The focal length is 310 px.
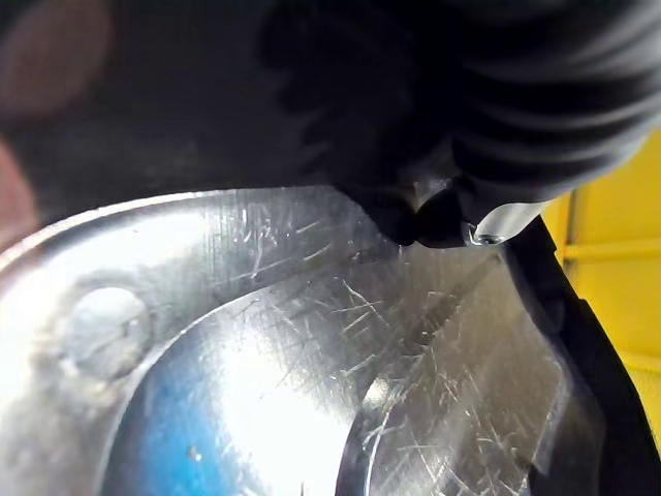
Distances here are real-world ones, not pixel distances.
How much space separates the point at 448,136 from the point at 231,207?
0.07 metres

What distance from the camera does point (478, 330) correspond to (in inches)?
5.41

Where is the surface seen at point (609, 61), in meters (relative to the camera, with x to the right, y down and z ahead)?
(0.041, -0.030, 0.047)

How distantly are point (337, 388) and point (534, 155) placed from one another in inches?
2.97

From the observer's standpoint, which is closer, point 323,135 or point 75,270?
point 75,270

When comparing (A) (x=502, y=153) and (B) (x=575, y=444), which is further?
(B) (x=575, y=444)

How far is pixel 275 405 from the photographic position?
0.08 meters

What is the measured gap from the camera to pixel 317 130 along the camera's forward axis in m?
0.09

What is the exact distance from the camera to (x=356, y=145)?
9.5 cm

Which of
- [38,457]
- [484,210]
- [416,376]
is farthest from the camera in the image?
[416,376]

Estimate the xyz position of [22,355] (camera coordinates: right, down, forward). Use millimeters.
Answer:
(-65, 20, 64)

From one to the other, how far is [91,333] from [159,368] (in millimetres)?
16

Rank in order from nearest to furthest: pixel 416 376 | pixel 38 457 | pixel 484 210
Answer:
pixel 38 457 → pixel 484 210 → pixel 416 376

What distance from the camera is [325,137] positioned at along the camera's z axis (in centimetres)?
9.2

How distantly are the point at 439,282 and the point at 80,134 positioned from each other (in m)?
0.12

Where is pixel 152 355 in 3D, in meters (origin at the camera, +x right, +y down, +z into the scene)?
(-0.044, 0.023, 0.074)

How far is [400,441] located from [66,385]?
87 mm

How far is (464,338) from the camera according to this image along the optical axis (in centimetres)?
13.2

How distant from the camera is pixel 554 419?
12.9 centimetres

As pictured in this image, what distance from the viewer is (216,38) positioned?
6.2 cm

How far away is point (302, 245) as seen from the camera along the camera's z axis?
9.6 centimetres

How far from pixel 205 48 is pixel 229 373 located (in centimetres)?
7.3
